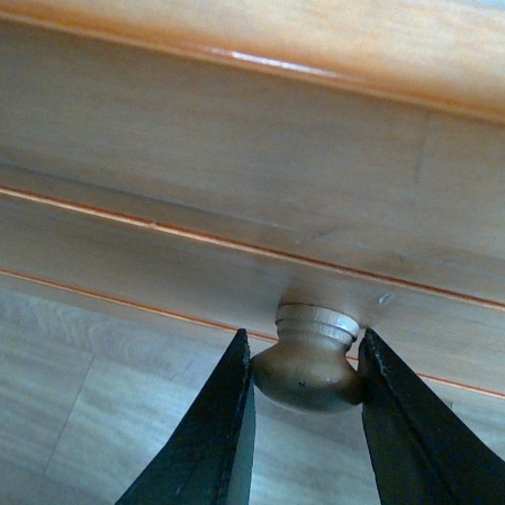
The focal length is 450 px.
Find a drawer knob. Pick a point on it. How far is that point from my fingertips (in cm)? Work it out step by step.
Where the fingertips would meet: at (294, 340), depth ≈ 10.0 cm
Drawer knob: at (306, 368), depth ≈ 8.2 cm
Forward = object depth − fingertip depth = 8.2 − 10.0 = -1.8 cm
Right of the fingertips ≈ 0.1 cm
Down from the fingertips ≈ 0.1 cm
Distance = √(forward² + right² + down²) = √((-1.8)² + 0.1² + 0.1²) = 1.8 cm
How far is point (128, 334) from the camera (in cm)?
41.5
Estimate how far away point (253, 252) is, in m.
0.076
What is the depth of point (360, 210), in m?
0.066
